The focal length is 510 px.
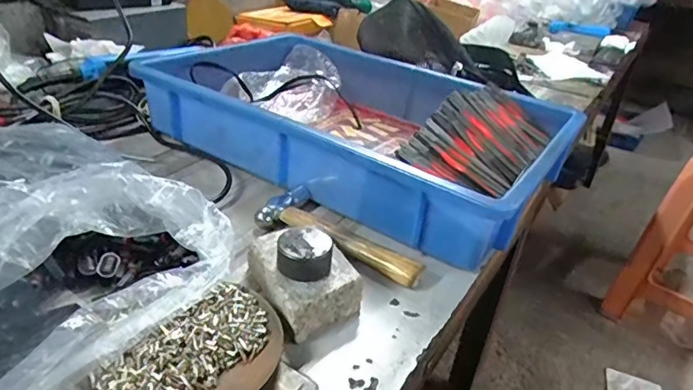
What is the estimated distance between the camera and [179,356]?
293mm

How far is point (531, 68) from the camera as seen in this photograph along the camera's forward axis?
39.19 inches

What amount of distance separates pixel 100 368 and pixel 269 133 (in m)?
0.253

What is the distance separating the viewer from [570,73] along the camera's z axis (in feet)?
3.661

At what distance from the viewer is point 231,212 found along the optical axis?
1.534 feet

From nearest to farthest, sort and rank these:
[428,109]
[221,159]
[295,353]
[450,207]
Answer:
[295,353], [450,207], [221,159], [428,109]

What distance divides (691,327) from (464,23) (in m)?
0.965

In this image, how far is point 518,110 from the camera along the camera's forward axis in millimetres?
590

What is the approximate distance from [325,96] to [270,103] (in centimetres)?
9.0

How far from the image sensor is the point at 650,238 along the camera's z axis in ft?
4.220

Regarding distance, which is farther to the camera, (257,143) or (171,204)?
(257,143)

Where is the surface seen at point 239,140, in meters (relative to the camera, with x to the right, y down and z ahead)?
(-0.106, -0.054, 0.505)

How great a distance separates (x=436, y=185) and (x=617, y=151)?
236.3 centimetres

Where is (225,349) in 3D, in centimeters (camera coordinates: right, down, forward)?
(-7.3, 9.2, 30.6)

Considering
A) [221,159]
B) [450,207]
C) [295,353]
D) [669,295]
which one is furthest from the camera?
[669,295]

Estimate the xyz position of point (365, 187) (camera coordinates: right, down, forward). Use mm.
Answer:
(16, -6, 439)

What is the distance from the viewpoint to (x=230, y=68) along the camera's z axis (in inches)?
25.31

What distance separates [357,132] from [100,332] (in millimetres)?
424

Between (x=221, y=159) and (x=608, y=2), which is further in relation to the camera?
(x=608, y=2)

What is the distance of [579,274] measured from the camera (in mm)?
1570

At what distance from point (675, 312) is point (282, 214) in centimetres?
128.5

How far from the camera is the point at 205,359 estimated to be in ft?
0.973

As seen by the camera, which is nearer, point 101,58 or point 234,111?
point 234,111
